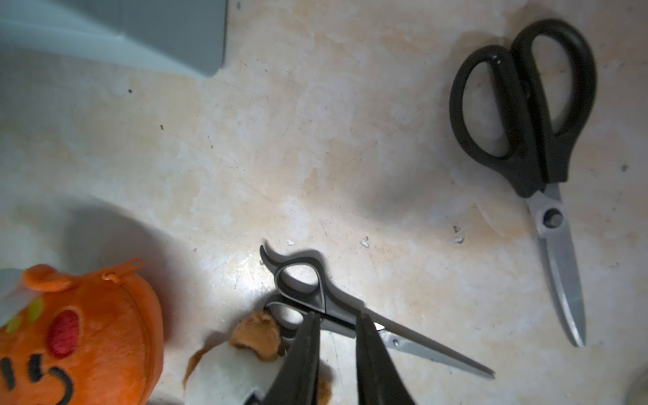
The depth of the spot at pixel (76, 325) is 0.107 m.
The spot at pixel (126, 293) appears at a camera distance of 0.123 m.
The depth of the spot at pixel (574, 217) is 0.126 m.
Between the spot at pixel (132, 105) and the spot at pixel (545, 27), the more distant from the lens is the spot at pixel (132, 105).
Judging by eye, the spot at pixel (441, 242) is 0.134 m from the camera.
Relative to the camera, the spot at pixel (566, 218) sits at a depth of 0.127 m.
